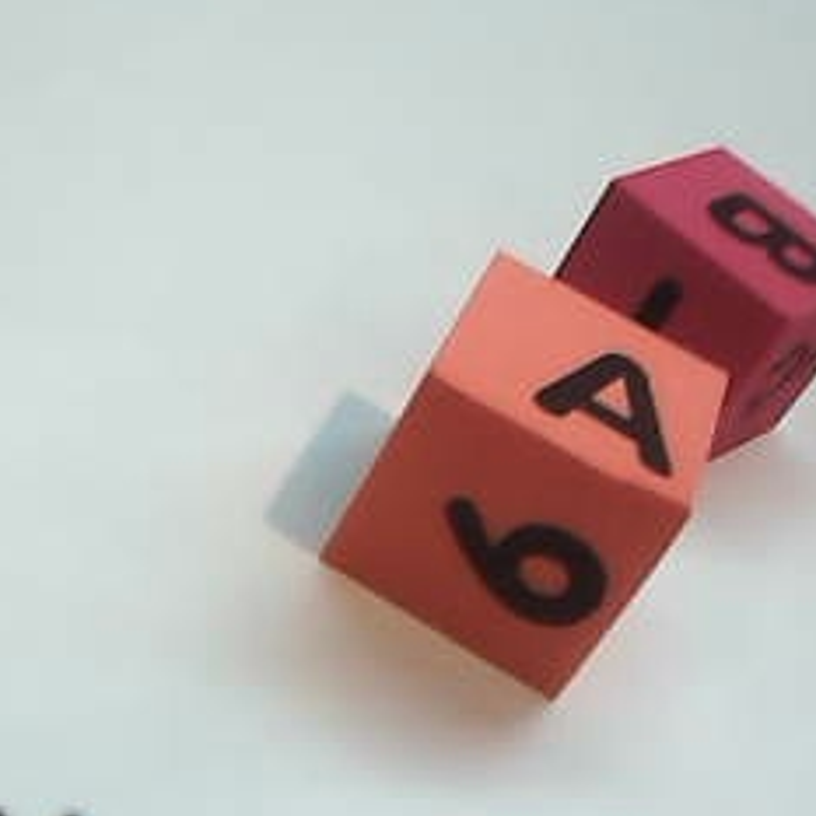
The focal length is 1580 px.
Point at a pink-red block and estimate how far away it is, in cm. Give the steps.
Position in the image: (691, 246)
Edges: (599, 204), (815, 371)
Size in the image = sqrt((815 - 599)^2 + (371 - 204)^2) = 273 px
True size: about 6.3 cm
Distance from the camera = focal length * true size / size in the image = 1580 * 6.3 / 273 = 36.5 cm
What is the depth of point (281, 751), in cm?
26.8
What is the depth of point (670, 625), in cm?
32.4
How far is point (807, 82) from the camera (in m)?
0.580
